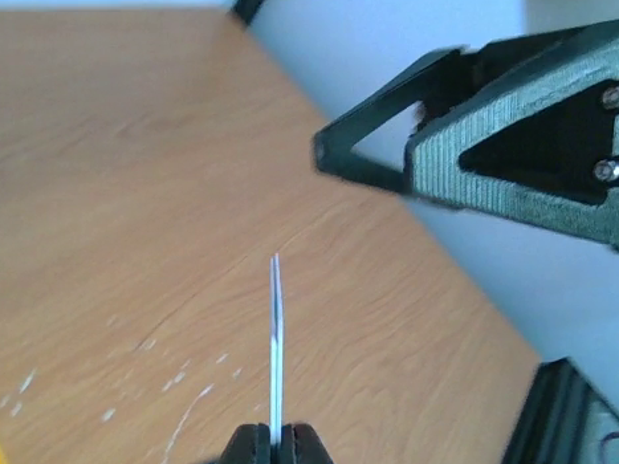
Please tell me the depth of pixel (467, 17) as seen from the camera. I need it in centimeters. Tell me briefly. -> Pixel (467, 17) is at a depth of 70.5 cm.
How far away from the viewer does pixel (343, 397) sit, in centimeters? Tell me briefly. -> The distance from the camera to pixel (343, 397) is 48.2 cm.
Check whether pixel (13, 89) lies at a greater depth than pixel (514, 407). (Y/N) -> N
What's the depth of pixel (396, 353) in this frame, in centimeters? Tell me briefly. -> Pixel (396, 353) sits 56.4 cm from the camera.
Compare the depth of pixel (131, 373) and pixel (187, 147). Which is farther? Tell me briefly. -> Comparing how far pixel (131, 373) and pixel (187, 147) are from the camera, the farther is pixel (187, 147).
